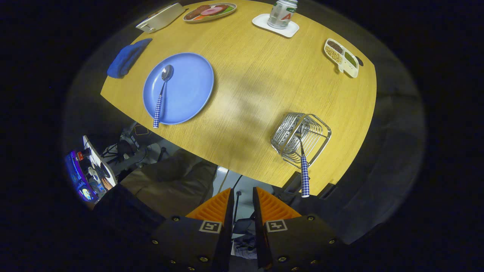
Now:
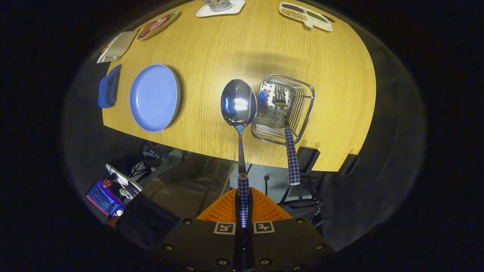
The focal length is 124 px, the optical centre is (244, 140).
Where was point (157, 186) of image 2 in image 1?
[143, 182]
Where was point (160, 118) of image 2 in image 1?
[174, 112]
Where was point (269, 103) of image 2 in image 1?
[286, 131]
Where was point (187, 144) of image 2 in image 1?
[194, 146]
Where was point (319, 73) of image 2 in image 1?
[329, 115]
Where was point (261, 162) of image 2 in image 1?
[260, 178]
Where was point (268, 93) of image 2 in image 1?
[289, 124]
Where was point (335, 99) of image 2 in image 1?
[333, 137]
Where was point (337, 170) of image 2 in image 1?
[316, 194]
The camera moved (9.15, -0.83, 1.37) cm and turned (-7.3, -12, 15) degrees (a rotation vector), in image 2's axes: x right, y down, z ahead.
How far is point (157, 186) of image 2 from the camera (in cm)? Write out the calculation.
Match in image 1: (143, 182)
Lens distortion: too large to triangulate
Estimated depth ≈ 30.3 cm
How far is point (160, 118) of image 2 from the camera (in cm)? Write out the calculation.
Match in image 1: (174, 112)
Lens distortion: too large to triangulate
Estimated depth ≈ 27.8 cm
